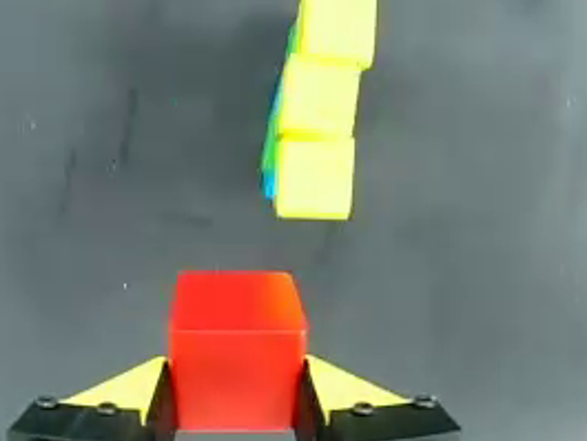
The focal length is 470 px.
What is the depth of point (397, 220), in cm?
27.8
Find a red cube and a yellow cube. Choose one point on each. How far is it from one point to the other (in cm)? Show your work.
Red cube: at (235, 322), depth ~ 10.2 cm
Yellow cube: at (313, 167), depth ~ 18.6 cm
Gap across the image ~ 5.0 cm
Depth gap = 18.6 - 10.2 = 8.4 cm
Straight-line distance = sqrt(gap across the image**2 + depth gap**2) = sqrt(5.0**2 + 8.4**2) = 9.8 cm
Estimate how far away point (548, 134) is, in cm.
27.0
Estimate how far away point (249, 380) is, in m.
0.100
